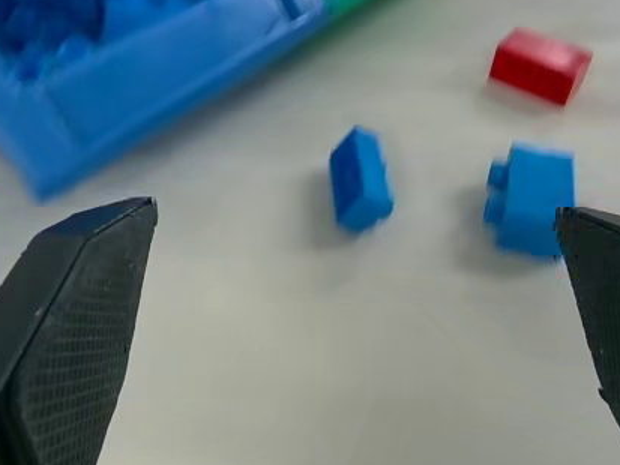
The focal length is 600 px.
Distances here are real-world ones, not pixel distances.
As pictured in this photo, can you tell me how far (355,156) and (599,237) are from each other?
0.098 metres

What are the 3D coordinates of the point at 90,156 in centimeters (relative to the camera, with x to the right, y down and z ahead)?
(-6.1, -2.1, 16.3)

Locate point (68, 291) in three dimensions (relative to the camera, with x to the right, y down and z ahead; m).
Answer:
(-0.027, 0.007, 0.068)

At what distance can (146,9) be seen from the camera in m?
0.209

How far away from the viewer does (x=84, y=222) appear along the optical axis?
0.082 metres

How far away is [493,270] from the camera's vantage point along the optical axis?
0.172 meters

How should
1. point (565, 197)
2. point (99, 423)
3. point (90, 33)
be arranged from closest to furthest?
point (99, 423) → point (565, 197) → point (90, 33)

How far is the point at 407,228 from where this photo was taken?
183mm

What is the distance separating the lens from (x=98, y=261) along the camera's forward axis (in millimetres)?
76

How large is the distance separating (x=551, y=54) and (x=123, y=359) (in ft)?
0.646

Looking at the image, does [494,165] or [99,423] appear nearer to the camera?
[99,423]

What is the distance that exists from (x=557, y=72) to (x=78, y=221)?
192 mm

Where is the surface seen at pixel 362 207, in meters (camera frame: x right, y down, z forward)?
(0.015, -0.007, 0.173)

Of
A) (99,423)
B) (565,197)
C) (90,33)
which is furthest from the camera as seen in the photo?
(90,33)

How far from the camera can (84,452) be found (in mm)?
74

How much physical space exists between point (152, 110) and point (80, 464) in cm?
11.9

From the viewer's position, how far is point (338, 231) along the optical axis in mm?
183

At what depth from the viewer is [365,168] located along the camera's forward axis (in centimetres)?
17.6

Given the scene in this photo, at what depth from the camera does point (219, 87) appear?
0.188 m

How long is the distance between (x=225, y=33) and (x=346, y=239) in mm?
77

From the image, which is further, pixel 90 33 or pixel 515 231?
pixel 90 33

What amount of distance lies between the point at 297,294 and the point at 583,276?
0.089m
